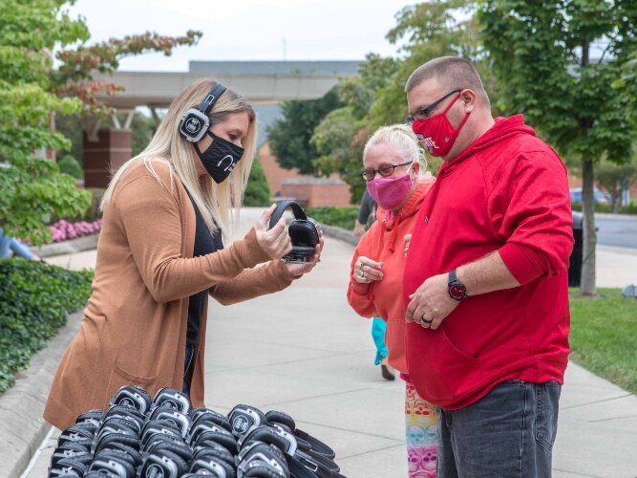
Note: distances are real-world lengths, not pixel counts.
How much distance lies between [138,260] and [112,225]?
20 cm

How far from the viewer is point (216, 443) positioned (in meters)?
2.55

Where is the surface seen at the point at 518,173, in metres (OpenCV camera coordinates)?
(0.59, -0.19, 2.87)

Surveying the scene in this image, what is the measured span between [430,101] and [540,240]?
0.66 meters

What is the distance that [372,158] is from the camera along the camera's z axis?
14.0 feet

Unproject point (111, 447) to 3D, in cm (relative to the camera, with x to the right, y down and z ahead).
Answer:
(-54, 55, 251)

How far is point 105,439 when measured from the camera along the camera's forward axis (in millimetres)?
2532

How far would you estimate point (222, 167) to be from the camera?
348cm

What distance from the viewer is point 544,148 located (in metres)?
2.97

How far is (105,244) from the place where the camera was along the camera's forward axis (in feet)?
10.9

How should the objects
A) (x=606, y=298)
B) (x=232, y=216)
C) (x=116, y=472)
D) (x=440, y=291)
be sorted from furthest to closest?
(x=606, y=298) > (x=232, y=216) > (x=440, y=291) > (x=116, y=472)

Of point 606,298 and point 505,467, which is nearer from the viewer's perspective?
point 505,467

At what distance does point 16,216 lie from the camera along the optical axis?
9445 mm

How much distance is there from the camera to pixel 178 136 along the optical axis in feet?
11.2

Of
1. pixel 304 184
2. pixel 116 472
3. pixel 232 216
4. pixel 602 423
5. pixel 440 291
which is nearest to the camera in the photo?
pixel 116 472

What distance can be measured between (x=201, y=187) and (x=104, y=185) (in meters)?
30.5

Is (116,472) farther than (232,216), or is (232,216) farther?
(232,216)

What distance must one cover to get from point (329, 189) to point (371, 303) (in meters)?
45.5

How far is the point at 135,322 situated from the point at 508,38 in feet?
35.6

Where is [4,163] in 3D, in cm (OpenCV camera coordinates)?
(-351, -84, 1071)

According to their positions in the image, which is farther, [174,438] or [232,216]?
[232,216]

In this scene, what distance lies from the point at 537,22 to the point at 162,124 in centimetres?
1032

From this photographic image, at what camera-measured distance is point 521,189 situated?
2.83 metres
